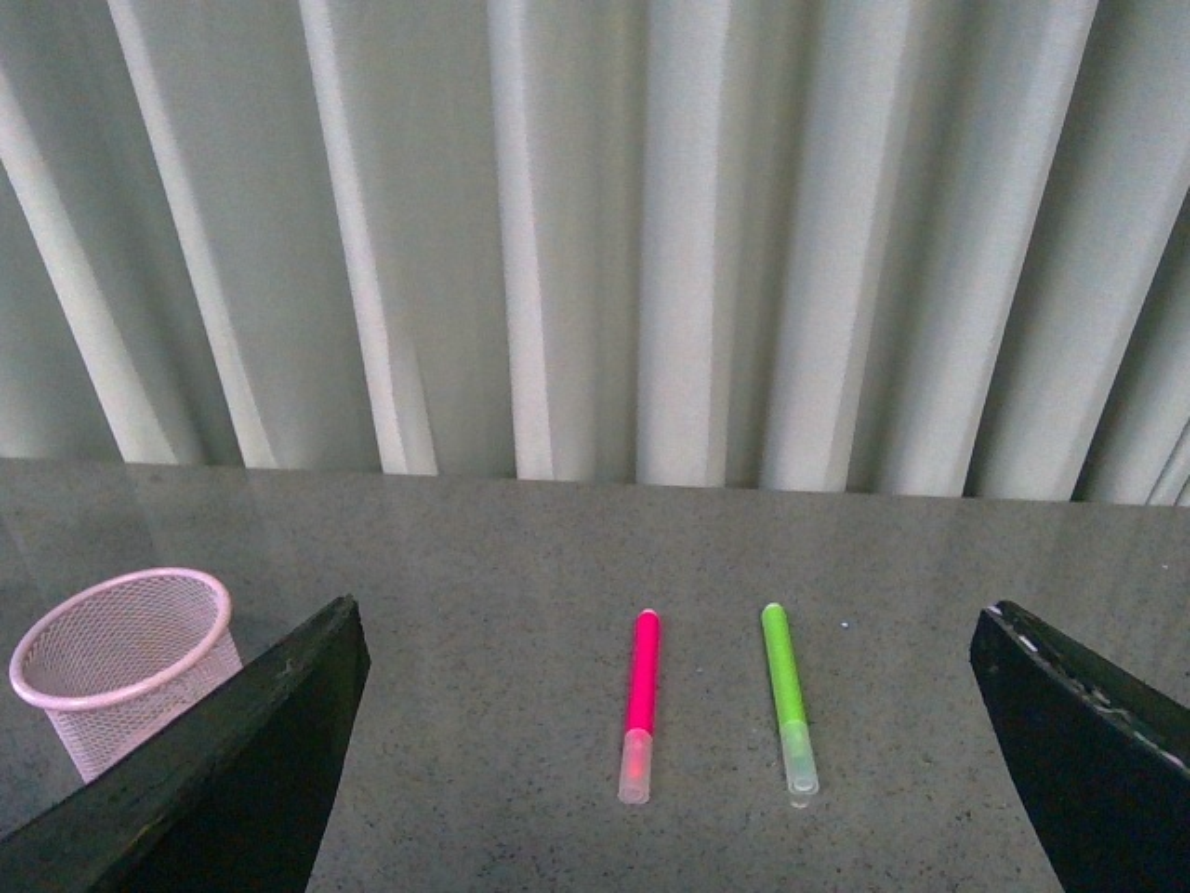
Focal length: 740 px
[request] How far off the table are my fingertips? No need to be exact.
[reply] approximately 0.27 m
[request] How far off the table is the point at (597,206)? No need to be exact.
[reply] approximately 0.23 m
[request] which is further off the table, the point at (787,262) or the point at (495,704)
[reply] the point at (787,262)
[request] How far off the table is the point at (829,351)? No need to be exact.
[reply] approximately 0.13 m
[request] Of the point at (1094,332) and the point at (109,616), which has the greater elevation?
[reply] the point at (1094,332)
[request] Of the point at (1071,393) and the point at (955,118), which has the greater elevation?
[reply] the point at (955,118)
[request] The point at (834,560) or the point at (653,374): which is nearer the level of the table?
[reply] the point at (834,560)
